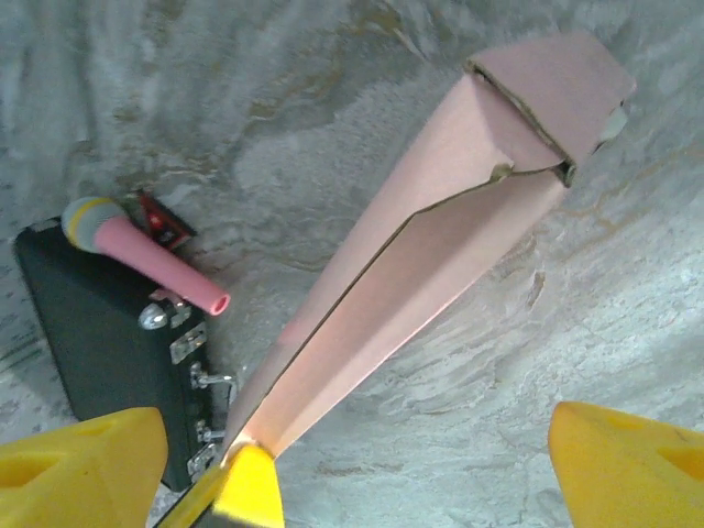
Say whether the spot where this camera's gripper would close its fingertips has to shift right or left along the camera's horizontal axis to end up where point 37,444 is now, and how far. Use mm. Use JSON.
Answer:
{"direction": "left", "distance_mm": 56}

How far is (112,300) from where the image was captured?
37.2cm

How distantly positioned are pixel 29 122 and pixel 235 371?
1.079ft

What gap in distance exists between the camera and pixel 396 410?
0.355 metres

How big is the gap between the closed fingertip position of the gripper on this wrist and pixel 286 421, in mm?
100

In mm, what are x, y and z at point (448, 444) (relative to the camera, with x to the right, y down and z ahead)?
(76, 144, 342)

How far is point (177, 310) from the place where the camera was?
376 millimetres

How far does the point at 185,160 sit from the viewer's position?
343 mm

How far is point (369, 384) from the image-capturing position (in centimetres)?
35.7

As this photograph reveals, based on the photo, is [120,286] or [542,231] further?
[120,286]

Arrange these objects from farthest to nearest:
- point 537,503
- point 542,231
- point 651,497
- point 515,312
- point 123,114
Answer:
1. point 123,114
2. point 537,503
3. point 515,312
4. point 542,231
5. point 651,497

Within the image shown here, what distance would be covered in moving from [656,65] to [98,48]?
374 millimetres

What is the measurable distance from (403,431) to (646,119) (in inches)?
11.13

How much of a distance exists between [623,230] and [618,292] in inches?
1.39

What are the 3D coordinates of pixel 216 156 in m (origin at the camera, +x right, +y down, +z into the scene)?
(-0.104, -0.082, 0.326)

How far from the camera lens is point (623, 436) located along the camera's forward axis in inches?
2.89

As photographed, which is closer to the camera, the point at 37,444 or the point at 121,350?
the point at 37,444

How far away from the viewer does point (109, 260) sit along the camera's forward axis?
39.4cm

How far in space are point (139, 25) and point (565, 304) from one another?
34.2 cm

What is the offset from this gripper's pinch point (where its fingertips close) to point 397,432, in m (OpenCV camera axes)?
(0.037, 0.108, 0.273)

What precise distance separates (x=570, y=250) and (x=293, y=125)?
18.3 centimetres

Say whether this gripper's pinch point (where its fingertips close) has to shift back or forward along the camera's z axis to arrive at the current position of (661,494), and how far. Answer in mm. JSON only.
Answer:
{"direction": "back", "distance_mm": 31}

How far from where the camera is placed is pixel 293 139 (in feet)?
0.932

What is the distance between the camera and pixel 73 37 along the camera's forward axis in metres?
0.344

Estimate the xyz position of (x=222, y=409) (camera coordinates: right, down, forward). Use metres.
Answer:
(-0.149, 0.165, 0.487)

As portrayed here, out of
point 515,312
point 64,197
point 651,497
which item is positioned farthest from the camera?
point 64,197

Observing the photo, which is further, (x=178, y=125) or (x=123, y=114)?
(x=123, y=114)
